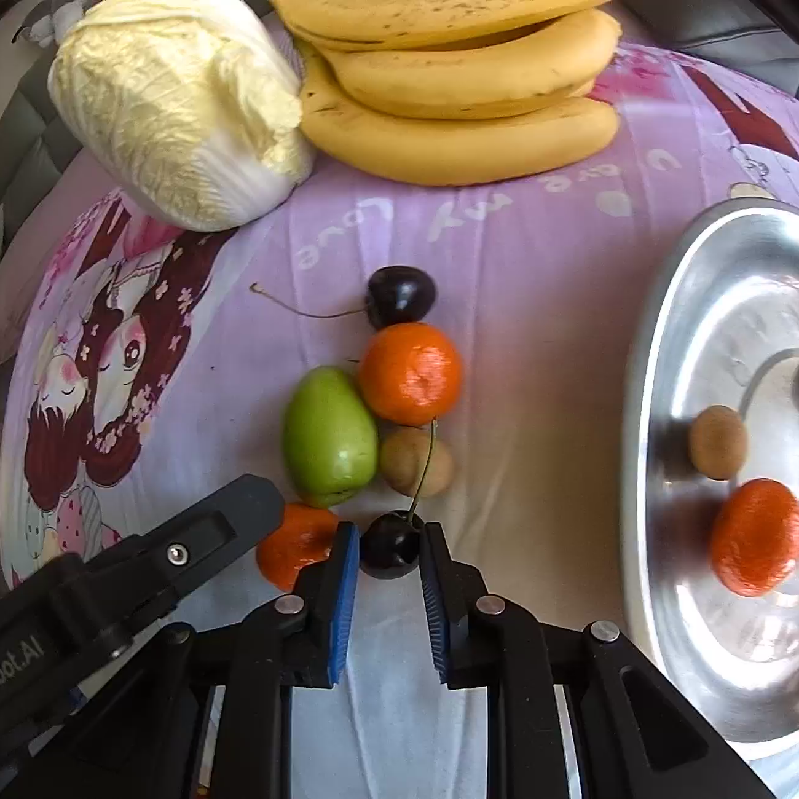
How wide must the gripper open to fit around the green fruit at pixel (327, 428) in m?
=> 0.034 m
